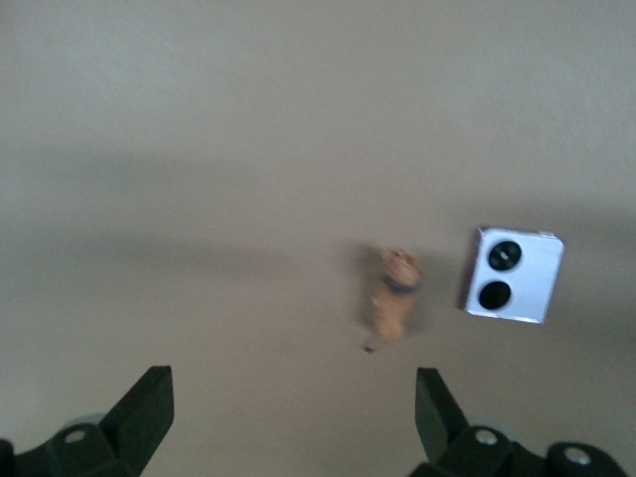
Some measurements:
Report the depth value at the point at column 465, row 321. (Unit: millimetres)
411 millimetres

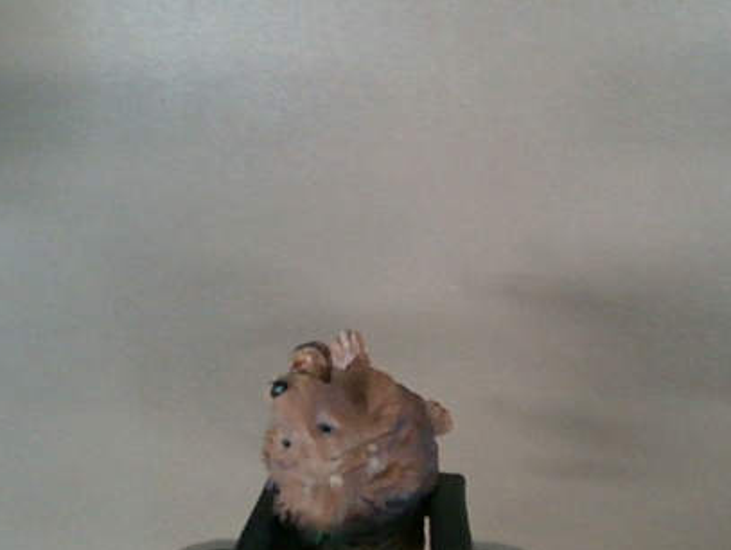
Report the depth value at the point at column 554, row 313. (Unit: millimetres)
263 millimetres

